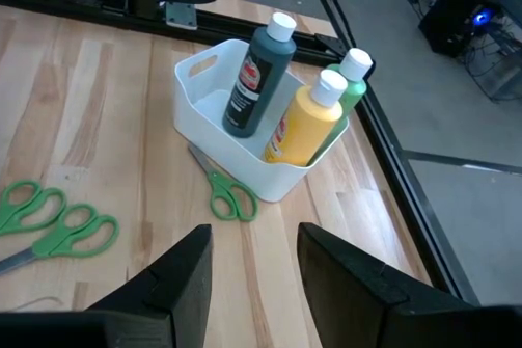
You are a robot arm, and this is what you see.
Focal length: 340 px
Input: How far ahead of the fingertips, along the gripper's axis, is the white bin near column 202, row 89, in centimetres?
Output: 39cm ahead.
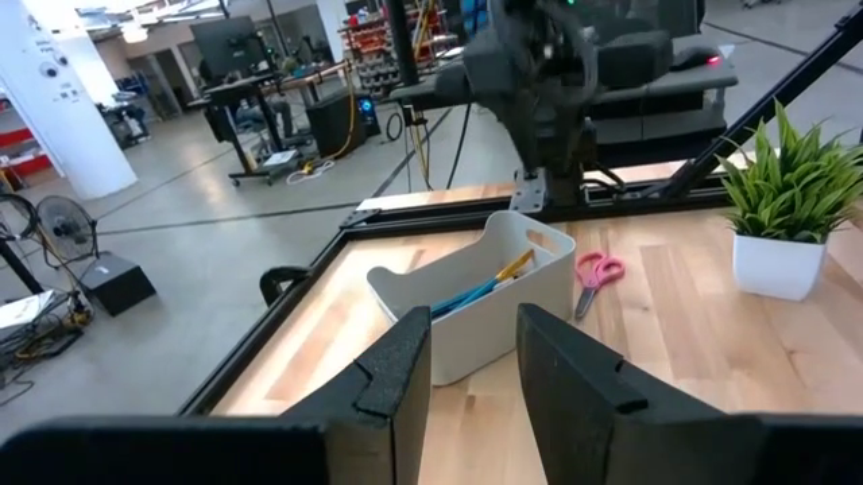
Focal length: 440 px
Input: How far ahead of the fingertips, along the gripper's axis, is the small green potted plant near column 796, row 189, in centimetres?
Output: 26cm ahead.
